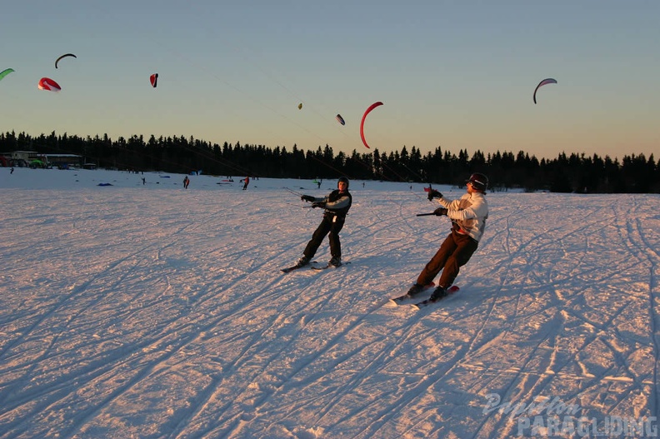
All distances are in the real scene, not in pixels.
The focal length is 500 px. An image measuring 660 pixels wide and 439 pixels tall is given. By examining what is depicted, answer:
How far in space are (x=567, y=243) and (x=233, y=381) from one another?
9.82 meters

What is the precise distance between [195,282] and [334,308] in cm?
287

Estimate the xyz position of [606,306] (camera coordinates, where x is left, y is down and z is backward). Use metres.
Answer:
(-3.62, 1.14, -6.52)

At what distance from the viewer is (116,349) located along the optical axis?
5336mm

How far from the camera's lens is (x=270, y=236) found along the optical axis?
44.4ft

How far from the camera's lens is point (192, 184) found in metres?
43.8

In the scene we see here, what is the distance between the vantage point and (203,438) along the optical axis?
355 centimetres

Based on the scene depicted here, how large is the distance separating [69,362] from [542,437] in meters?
4.37

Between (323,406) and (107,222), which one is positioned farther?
(107,222)

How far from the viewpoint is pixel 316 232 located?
9391 millimetres

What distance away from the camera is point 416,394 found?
4.14 meters

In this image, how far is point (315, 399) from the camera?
13.5 ft

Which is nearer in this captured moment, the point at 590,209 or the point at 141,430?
the point at 141,430

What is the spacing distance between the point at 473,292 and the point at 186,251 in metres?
6.86

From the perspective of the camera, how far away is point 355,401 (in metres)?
4.04

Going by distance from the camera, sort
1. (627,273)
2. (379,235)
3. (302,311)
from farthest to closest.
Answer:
(379,235)
(627,273)
(302,311)

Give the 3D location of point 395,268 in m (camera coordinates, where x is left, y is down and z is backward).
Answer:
(-1.22, 0.92, -9.29)

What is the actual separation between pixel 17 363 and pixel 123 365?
43.0 inches

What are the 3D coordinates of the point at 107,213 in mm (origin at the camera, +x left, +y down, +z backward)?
(8516, -224, -19047)

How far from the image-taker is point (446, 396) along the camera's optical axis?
4.07m

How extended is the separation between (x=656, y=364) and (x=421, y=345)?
2.15 metres

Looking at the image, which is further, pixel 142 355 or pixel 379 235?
pixel 379 235

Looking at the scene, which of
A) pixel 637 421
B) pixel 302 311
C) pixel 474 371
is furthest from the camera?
pixel 302 311
